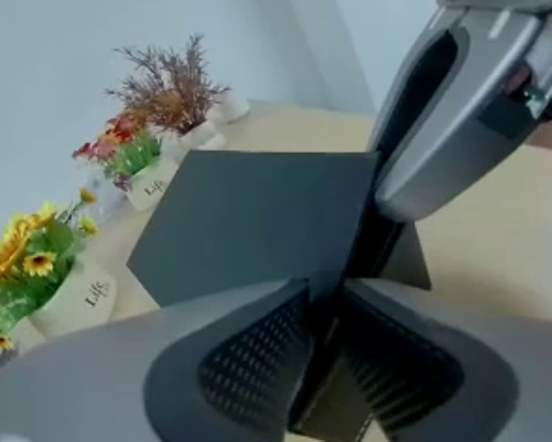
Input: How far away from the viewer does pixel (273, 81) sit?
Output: Maybe 0.939 metres.
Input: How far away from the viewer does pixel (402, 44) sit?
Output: Maybe 0.814 metres.
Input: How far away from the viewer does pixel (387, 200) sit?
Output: Maybe 0.107 metres.
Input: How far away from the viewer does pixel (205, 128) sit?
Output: Maybe 0.586 metres.
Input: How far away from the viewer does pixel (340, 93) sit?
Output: Maybe 0.969 metres.
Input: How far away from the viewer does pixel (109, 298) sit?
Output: Maybe 0.384 metres.
